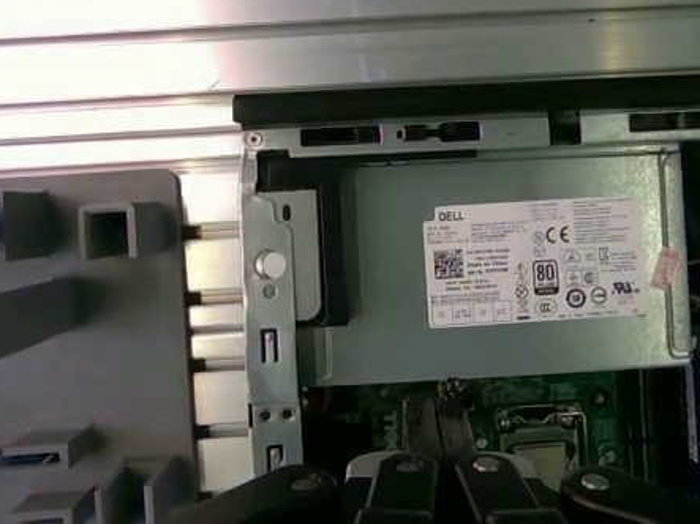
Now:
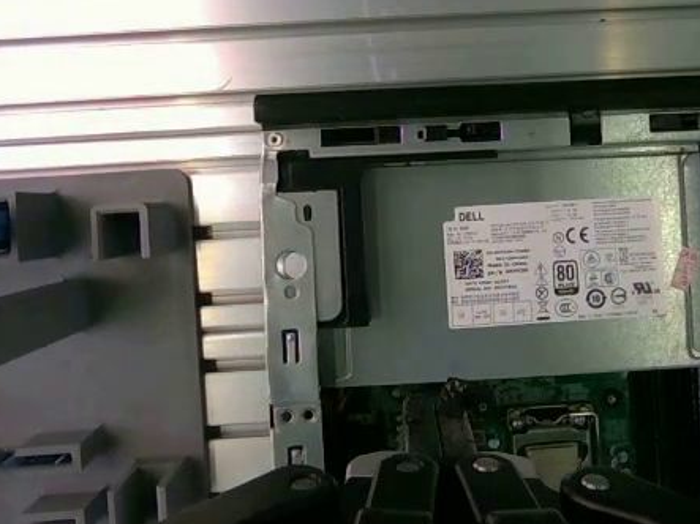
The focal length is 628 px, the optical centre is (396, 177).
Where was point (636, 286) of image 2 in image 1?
[616, 286]
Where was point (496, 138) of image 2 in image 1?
[476, 137]
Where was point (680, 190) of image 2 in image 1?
[660, 189]
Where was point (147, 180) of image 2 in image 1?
[136, 180]
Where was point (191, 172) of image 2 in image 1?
[181, 172]
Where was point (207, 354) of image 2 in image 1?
[196, 353]
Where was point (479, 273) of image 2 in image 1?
[459, 273]
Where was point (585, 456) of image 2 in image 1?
[573, 456]
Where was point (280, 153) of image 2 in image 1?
[259, 153]
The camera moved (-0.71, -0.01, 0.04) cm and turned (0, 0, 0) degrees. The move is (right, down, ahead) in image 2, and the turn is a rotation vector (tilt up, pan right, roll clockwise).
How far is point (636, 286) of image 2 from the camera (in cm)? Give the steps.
Match in image 1: (616, 286)
Lens distortion: small
Without the rotation = (616, 286) rotated by (0, 0, 0) degrees = (616, 286)
Disparity in x = 616 − 636 = -20 px
Pixels from centre = 616 − 396 = 220 px
Depth = (focal length × move right − pixels from centre × move ahead) ÷ disparity = (628 × (-0.71) − 220 × 0.04) ÷ (-20) = (-445.88 − 8.8) ÷ (-20) = -454.68 ÷ (-20) = 22.7 cm
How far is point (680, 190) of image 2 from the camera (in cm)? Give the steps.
Match in image 1: (660, 189)
Lens distortion: small
Without the rotation = (660, 189) rotated by (0, 0, 0) degrees = (660, 189)
Disparity in x = 660 − 680 = -20 px
Pixels from centre = 660 − 396 = 264 px
Depth = (focal length × move right − pixels from centre × move ahead) ÷ disparity = (628 × (-0.71) − 264 × 0.04) ÷ (-20) = (-445.88 − 10.56) ÷ (-20) = -456.44 ÷ (-20) = 22.8 cm
